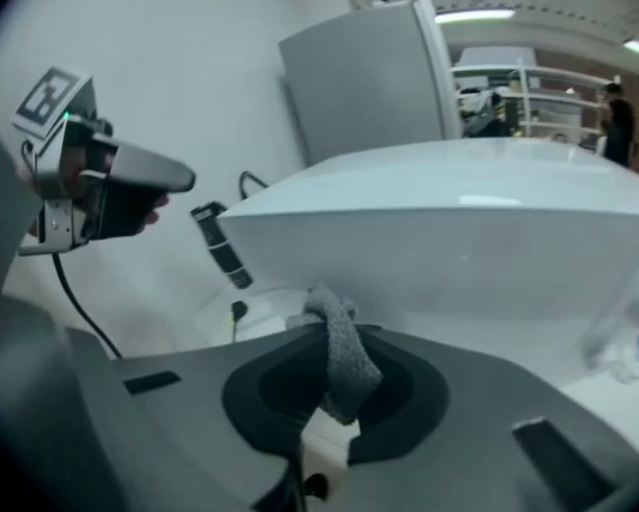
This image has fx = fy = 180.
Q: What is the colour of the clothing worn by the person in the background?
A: Black
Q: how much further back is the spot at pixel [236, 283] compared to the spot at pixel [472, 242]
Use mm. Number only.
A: 416
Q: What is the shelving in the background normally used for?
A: It is normally used for storing items and keeping them organised.
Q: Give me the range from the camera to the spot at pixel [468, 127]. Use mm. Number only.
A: 813
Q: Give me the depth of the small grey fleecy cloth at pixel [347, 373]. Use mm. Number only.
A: 86
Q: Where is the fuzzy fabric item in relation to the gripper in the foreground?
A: Between the gripper's jaws
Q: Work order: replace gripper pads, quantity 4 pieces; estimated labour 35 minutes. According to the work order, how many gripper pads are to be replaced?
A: The work order specifies that 4 pieces are to be replaced.
